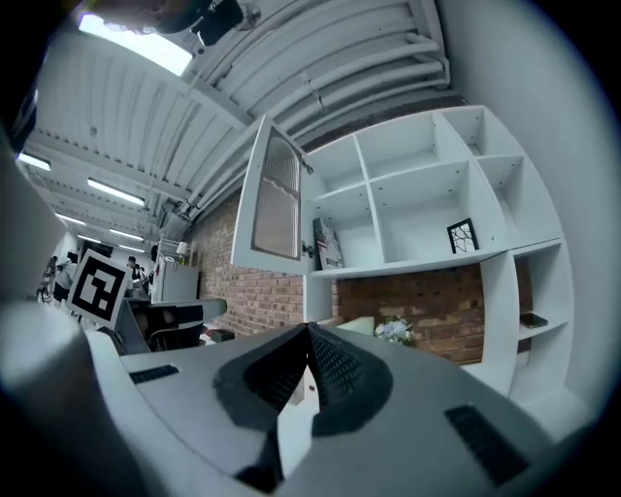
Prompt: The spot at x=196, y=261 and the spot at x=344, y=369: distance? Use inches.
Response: Close to 110in.

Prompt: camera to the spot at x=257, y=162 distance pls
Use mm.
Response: 426mm or so.

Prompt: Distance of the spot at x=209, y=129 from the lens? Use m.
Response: Its depth is about 1.21m.

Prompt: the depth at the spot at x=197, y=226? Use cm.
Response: Roughly 249cm from the viewpoint.

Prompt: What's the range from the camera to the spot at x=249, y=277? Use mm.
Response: Somewhere near 1193mm.

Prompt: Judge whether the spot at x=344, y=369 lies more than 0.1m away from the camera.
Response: no

